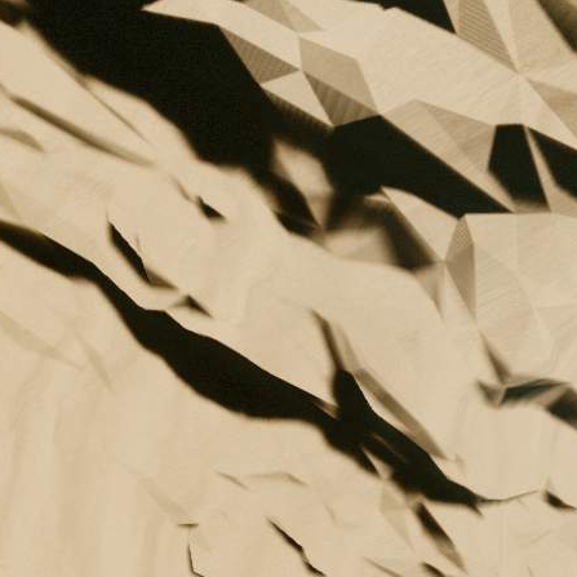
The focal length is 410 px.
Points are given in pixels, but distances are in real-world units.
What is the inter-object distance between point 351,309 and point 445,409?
6.38 ft

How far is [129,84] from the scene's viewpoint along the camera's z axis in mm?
5536

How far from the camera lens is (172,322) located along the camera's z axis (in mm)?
6890

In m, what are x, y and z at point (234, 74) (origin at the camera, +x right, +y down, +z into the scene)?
(-0.69, -2.74, 4.97)

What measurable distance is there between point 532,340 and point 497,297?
769mm

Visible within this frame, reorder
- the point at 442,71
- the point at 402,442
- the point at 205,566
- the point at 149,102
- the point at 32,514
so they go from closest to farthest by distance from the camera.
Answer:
the point at 442,71 < the point at 149,102 < the point at 402,442 < the point at 32,514 < the point at 205,566

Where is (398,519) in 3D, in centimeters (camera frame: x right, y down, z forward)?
(200, 422, 831)

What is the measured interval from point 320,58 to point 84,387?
6992 millimetres

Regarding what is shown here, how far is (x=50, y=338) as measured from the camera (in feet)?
24.1

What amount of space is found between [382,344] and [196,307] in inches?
109

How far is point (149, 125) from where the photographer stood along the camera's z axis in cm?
568

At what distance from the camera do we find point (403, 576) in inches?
342

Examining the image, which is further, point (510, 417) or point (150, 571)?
point (150, 571)

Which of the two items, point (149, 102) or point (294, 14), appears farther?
point (149, 102)

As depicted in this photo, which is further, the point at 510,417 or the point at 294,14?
the point at 510,417

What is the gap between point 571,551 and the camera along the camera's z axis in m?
8.41

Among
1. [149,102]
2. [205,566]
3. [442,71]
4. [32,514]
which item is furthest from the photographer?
[205,566]

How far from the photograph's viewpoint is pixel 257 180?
19.8 feet

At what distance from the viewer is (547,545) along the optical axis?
8.40 metres

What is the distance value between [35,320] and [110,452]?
9.47 feet

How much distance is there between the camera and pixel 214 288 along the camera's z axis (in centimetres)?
597

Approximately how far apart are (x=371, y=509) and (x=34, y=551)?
614cm

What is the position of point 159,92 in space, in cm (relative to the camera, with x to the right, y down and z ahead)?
(-186, -283, 557)
